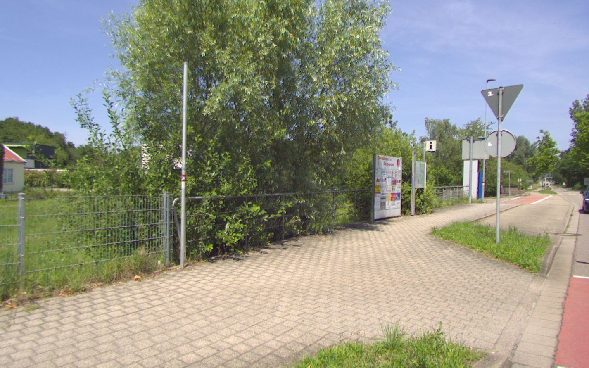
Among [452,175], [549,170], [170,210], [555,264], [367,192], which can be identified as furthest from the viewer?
[549,170]

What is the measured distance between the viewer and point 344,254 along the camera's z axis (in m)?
7.76

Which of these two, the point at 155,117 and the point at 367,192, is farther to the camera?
the point at 367,192

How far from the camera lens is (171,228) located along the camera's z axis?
22.4 feet

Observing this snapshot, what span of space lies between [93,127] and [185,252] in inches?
118

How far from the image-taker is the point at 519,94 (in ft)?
29.9

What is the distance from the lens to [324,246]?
8.27 metres

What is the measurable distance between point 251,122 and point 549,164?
84.6 m

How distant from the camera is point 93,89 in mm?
7344

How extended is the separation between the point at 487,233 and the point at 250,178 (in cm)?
591

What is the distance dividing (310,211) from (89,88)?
18.5 feet

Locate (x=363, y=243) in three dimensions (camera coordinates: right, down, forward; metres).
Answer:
(1.47, 1.24, 9.03)

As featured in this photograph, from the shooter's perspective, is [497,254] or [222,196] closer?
[222,196]

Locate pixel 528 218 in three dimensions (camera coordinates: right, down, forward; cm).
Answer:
(907, 130, 1678)

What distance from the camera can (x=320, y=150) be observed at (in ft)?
36.2

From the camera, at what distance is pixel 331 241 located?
29.4 ft

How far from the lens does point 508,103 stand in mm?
9228

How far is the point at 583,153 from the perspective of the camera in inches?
3342

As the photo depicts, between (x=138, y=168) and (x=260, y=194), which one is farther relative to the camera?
(x=260, y=194)

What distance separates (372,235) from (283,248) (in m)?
3.03

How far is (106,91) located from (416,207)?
43.3 ft

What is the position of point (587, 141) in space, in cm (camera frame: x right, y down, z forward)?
(5538, -766, 8315)

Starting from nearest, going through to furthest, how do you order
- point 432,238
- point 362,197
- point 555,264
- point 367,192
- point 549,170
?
point 555,264 < point 432,238 < point 362,197 < point 367,192 < point 549,170
